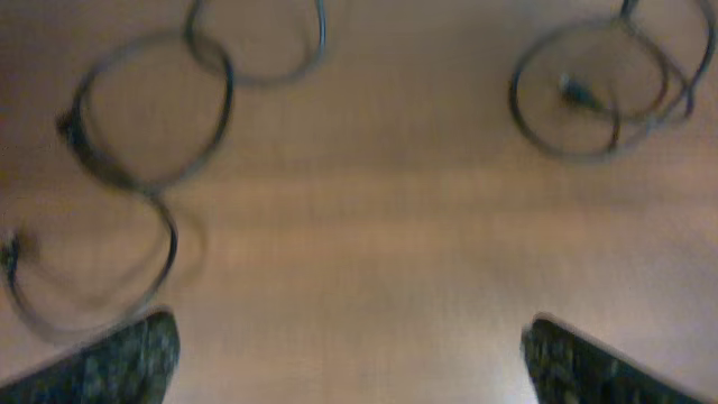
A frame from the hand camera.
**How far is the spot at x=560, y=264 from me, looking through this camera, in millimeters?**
About 341 mm.

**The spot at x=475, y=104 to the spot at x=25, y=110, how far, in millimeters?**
About 447 mm.

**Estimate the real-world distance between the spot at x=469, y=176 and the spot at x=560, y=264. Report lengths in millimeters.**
About 118 mm.

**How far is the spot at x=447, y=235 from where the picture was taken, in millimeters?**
About 342 mm.

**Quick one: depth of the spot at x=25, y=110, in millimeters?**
About 349 mm.

